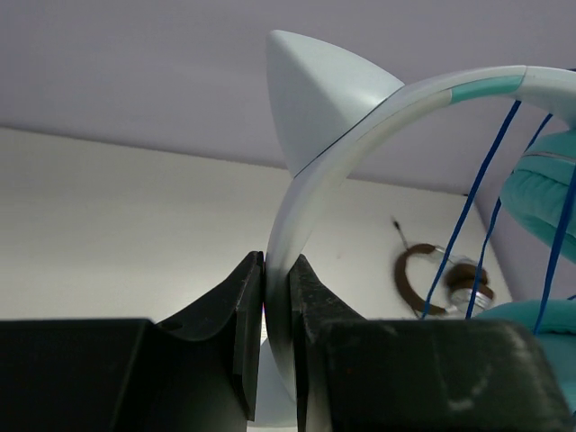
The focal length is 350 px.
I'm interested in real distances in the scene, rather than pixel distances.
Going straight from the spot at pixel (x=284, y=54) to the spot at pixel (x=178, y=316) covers 9.4cm.
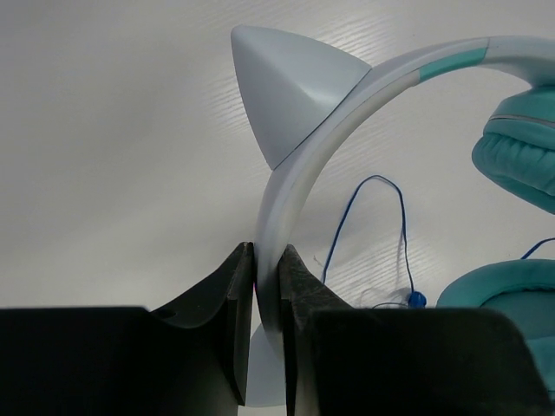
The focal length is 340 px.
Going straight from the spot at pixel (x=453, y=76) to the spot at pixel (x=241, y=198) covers 25.0cm.
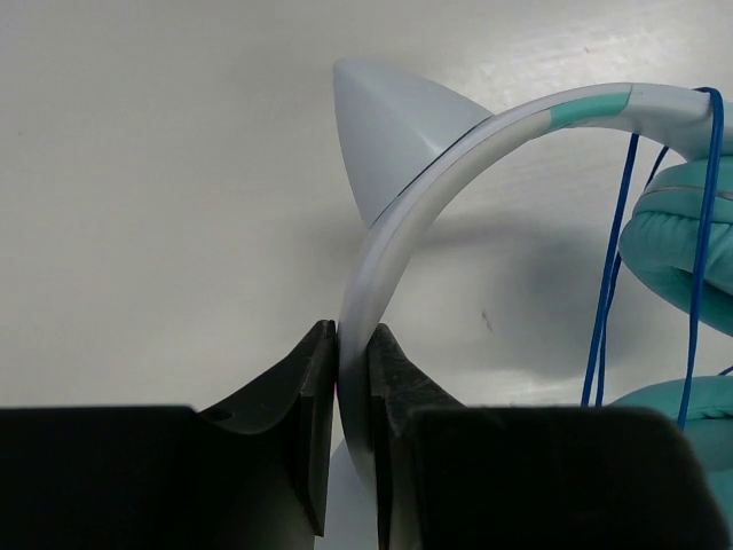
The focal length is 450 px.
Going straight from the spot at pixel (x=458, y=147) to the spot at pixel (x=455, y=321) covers 16.9cm.
